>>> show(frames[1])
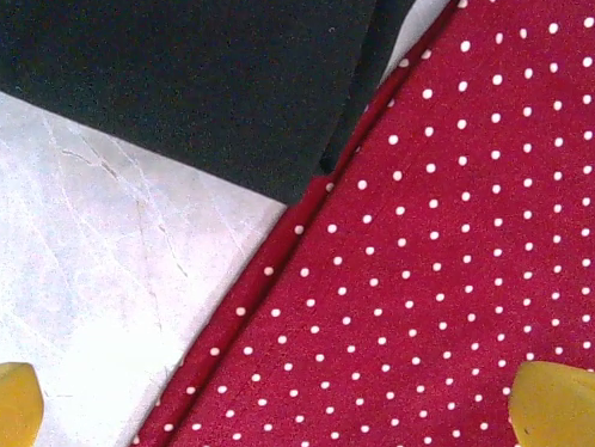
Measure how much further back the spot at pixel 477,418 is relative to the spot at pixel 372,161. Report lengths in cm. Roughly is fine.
roughly 5 centimetres

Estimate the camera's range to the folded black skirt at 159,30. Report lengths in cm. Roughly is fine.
roughly 10 centimetres

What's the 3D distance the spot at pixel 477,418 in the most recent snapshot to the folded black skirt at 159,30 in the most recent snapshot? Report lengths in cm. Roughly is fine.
roughly 19 centimetres

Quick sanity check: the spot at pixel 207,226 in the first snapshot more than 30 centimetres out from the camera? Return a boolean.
false

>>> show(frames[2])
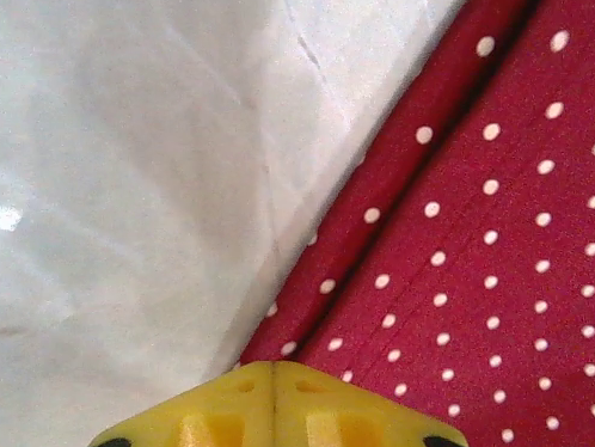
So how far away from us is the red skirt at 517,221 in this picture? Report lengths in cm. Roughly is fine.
roughly 10 centimetres

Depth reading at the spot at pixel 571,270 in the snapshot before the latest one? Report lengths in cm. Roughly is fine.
roughly 18 centimetres

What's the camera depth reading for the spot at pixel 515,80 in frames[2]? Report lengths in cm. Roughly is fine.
roughly 8 centimetres

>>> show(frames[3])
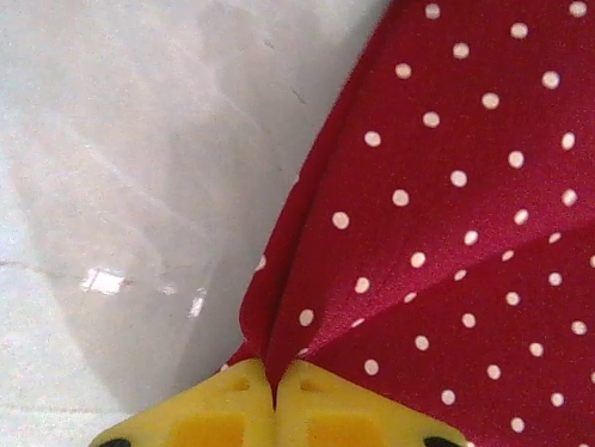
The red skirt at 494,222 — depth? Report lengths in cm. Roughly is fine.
roughly 13 centimetres

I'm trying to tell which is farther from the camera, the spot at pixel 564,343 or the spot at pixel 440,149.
the spot at pixel 564,343

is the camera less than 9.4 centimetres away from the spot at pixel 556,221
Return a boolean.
false

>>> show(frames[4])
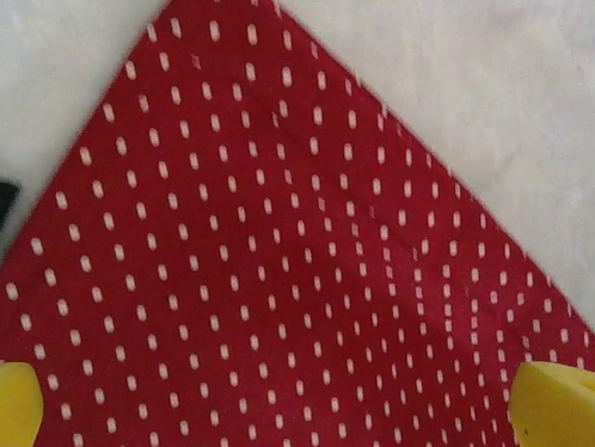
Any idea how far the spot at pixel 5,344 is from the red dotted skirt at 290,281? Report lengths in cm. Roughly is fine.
roughly 11 centimetres

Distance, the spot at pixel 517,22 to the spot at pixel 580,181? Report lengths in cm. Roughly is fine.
roughly 10 centimetres

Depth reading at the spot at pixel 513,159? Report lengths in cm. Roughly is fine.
roughly 25 centimetres

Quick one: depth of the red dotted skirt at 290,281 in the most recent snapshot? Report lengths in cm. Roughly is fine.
roughly 20 centimetres

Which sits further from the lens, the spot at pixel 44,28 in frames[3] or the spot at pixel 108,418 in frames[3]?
the spot at pixel 108,418 in frames[3]

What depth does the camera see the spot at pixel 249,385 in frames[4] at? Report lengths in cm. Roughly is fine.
roughly 20 centimetres

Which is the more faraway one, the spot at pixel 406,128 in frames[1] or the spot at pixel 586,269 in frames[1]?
the spot at pixel 586,269 in frames[1]

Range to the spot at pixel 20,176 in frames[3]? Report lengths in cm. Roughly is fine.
roughly 12 centimetres

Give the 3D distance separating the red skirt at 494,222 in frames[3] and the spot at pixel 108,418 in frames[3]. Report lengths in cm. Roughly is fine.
roughly 14 centimetres

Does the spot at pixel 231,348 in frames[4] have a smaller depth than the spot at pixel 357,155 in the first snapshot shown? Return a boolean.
false

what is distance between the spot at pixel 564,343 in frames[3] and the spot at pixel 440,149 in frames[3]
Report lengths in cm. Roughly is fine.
roughly 7 centimetres

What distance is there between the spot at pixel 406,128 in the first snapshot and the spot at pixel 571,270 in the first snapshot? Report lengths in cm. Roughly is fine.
roughly 9 centimetres

